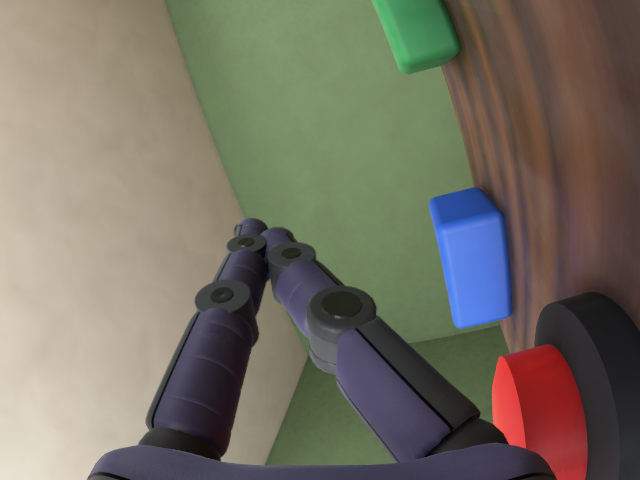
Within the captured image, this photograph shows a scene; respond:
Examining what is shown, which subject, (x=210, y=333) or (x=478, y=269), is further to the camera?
(x=478, y=269)

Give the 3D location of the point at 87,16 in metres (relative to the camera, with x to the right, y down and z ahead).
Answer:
(-1.872, -1.800, 1.616)

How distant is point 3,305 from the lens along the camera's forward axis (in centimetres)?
99.9

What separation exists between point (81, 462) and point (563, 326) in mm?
2110

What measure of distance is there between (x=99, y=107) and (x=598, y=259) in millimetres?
2599

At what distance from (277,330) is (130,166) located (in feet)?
7.68

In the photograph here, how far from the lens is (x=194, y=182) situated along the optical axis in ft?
8.95

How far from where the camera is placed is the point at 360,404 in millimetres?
64

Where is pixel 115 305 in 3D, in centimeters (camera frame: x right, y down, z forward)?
(-129.8, 41.6, 170.2)

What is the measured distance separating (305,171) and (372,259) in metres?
1.12

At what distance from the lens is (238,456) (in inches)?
90.03

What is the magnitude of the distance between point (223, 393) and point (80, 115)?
2.41 metres

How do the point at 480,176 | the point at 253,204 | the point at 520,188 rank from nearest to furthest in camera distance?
the point at 520,188, the point at 480,176, the point at 253,204

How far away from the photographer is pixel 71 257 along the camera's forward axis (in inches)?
57.88

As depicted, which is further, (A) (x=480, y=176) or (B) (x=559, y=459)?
(A) (x=480, y=176)

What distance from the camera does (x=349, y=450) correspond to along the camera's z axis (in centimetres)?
247.1

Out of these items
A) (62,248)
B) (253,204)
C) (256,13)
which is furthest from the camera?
(253,204)

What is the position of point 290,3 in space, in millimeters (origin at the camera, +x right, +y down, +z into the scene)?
(-275, -2203, 2386)

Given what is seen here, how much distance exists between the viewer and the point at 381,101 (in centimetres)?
260.9

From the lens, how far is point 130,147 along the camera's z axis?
6.739 ft

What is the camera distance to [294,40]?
253.7 cm

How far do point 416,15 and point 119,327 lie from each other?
2.14 m
